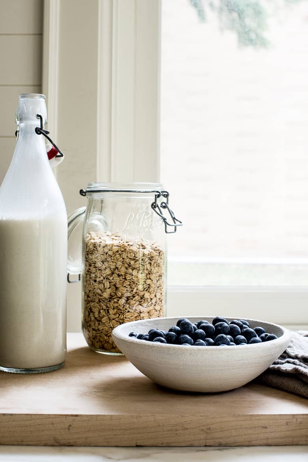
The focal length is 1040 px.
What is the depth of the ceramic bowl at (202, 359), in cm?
104.9
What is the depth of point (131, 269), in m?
1.223
